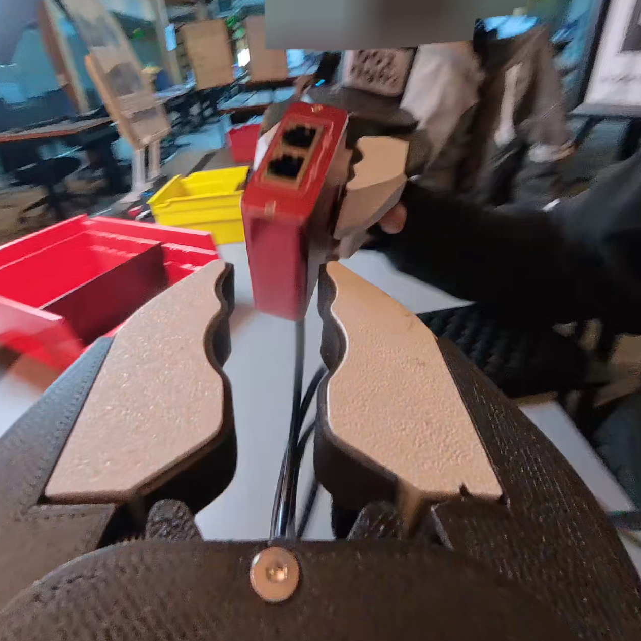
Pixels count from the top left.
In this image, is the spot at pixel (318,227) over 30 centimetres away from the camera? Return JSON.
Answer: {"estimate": false}
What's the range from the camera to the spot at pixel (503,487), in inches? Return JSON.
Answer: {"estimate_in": 2.7}
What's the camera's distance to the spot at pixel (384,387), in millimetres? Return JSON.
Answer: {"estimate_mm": 84}
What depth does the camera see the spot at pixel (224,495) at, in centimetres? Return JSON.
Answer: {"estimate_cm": 31.4}
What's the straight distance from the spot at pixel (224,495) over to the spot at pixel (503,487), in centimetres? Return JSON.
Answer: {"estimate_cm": 28.6}
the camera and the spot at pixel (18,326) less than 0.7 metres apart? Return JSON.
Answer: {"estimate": true}
